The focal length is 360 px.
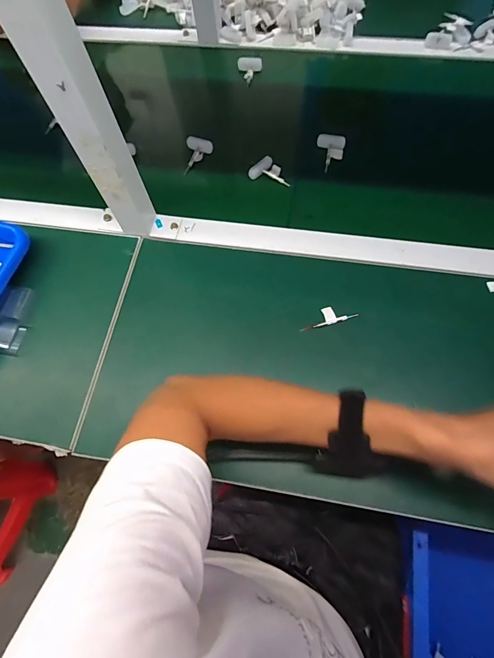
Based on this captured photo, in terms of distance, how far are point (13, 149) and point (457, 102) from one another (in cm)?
104.9

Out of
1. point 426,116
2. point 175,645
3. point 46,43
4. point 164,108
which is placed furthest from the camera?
point 164,108

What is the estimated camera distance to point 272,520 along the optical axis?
48.5 centimetres

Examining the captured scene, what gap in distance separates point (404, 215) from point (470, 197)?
0.426 feet

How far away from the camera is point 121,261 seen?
487 mm

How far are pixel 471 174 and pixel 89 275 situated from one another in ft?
2.19

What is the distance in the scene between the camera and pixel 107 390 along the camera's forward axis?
43.1 centimetres

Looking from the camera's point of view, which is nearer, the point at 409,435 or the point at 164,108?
the point at 409,435

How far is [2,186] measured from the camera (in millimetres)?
1002

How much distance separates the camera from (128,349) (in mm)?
454

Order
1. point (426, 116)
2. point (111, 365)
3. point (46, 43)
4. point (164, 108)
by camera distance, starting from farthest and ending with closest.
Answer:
point (164, 108) → point (426, 116) → point (111, 365) → point (46, 43)

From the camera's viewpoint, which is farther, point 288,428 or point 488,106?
point 488,106

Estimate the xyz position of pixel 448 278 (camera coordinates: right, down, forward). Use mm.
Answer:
(264, -67, 469)

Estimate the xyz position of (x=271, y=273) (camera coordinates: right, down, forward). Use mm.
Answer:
(33, -77, 497)

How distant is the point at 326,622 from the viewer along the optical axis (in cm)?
41.5

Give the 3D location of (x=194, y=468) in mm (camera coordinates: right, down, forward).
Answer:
(-36, 96, 246)

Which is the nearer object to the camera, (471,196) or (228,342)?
(228,342)

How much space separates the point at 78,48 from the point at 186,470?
356 mm

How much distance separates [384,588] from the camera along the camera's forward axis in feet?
1.55

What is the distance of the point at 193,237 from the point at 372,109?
47.8 cm

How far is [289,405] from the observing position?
313 millimetres

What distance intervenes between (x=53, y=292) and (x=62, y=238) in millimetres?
84

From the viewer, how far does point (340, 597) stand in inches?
18.56
